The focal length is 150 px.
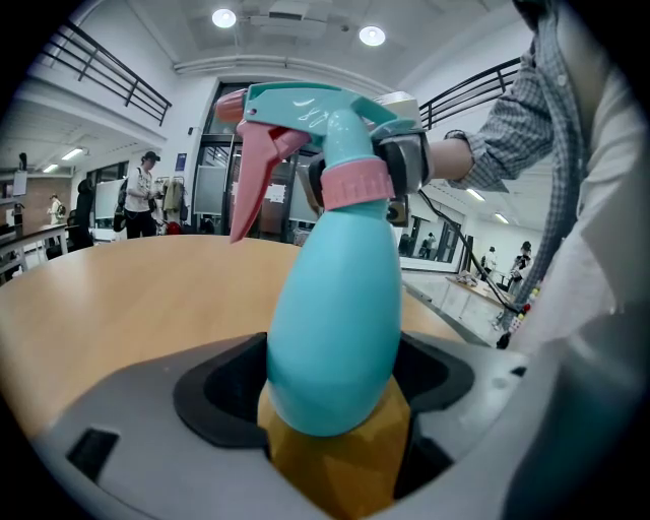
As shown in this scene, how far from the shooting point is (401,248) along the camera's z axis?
13.435 ft

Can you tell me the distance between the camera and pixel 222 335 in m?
0.134

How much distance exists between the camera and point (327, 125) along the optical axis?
0.061 meters

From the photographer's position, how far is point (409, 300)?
0.327m

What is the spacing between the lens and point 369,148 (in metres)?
0.059

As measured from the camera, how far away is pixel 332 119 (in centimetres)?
5.9

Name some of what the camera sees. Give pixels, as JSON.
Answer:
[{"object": "pink collar", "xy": [349, 183]}, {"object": "teal spray bottle", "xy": [334, 315]}]
